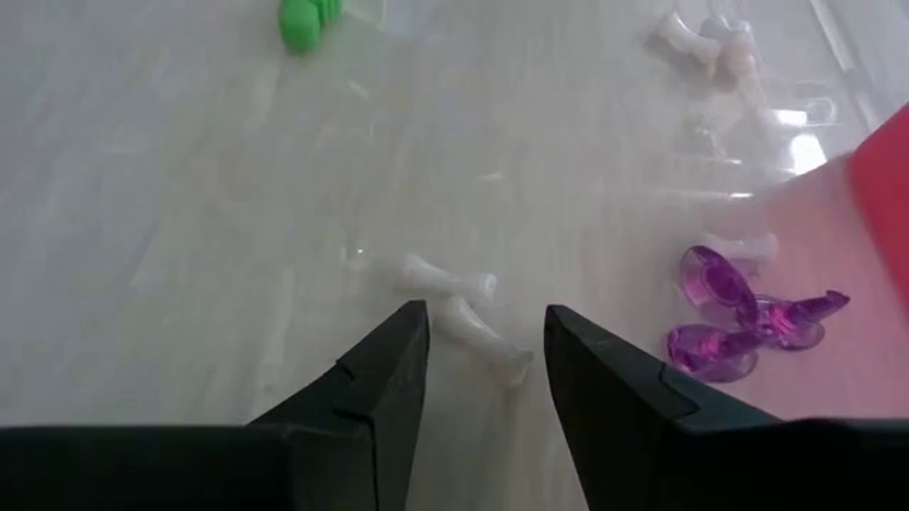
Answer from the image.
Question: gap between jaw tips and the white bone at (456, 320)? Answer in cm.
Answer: 1.0 cm

